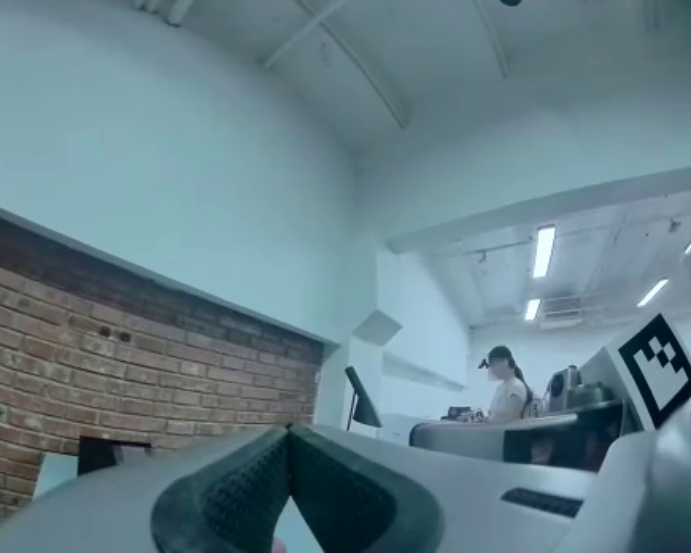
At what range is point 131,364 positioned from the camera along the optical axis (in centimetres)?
55.7

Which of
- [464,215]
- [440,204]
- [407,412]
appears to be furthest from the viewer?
[407,412]

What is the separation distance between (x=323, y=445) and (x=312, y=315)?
3.657ft

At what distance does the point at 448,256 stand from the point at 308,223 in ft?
8.27

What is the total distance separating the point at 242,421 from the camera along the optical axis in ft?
2.81

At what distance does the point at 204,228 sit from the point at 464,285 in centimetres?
406.9

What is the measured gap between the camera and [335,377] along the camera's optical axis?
127.6 cm

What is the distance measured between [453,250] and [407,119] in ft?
5.82

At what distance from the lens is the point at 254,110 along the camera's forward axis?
1.17m

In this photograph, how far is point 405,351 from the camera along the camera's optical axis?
2113 millimetres

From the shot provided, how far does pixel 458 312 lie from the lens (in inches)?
179.36

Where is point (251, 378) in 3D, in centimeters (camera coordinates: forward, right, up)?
(95.3, -40.6, -46.0)

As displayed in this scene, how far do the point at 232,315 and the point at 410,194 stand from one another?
1361 millimetres

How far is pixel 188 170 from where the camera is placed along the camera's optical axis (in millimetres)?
770

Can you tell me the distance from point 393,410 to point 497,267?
265.3cm

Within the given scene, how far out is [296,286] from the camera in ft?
3.70

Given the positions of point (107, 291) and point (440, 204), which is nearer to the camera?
point (107, 291)

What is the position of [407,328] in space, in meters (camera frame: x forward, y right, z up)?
(2.245, 0.586, -0.468)

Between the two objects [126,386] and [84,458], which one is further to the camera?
[126,386]

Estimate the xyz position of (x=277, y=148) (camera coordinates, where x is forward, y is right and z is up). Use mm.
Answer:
(1244, -348, 724)

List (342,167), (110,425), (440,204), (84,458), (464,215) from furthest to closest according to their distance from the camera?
(342,167)
(440,204)
(464,215)
(110,425)
(84,458)

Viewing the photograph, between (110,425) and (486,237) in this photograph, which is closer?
(110,425)

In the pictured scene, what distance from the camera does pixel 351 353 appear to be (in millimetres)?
1327
